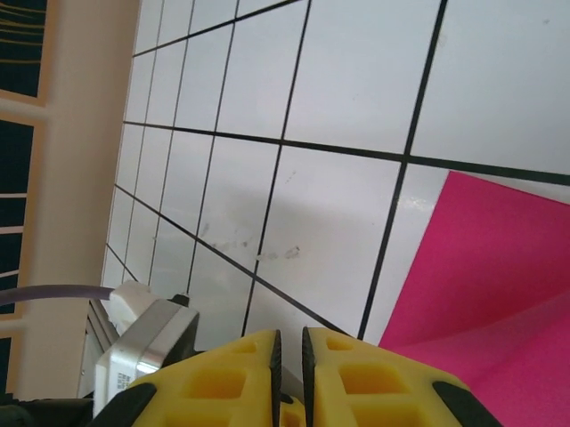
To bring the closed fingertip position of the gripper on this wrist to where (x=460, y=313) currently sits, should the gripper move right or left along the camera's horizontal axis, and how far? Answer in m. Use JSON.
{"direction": "right", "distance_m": 0.073}

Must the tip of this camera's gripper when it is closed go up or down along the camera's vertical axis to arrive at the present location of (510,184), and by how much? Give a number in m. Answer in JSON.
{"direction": "up", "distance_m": 0.047}

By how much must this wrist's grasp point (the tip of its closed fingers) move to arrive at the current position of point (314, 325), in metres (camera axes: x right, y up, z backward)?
(0.016, -0.031, -0.120)

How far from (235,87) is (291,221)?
5.48 inches

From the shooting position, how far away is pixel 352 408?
5.6cm

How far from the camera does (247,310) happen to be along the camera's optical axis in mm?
267

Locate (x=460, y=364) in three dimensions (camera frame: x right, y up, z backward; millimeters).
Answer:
(74, -62, -147)

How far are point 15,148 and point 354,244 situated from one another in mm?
562

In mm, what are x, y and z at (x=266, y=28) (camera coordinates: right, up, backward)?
(-14, 146, -271)

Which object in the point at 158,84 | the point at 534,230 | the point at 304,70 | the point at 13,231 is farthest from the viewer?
the point at 13,231

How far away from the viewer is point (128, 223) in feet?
1.641

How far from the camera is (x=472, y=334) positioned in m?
0.144

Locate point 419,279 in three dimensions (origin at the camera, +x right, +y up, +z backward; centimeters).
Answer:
(6.3, -2.9, -16.4)

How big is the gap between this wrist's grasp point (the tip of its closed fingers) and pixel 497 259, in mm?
96

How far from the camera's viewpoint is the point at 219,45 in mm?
327

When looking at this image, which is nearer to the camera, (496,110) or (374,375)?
(374,375)

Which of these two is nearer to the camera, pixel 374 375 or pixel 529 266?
pixel 374 375

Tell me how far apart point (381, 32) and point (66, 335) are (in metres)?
0.704

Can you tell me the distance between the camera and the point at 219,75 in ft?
1.060

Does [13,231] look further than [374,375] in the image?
Yes

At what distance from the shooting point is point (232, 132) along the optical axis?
299 millimetres

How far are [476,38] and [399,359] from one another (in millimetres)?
145

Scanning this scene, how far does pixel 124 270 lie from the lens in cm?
50.2

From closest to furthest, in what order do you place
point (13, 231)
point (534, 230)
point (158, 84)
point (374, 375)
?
1. point (374, 375)
2. point (534, 230)
3. point (158, 84)
4. point (13, 231)

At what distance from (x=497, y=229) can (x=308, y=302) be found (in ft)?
0.379

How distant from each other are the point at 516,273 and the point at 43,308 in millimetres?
694

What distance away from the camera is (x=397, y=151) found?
6.96 inches
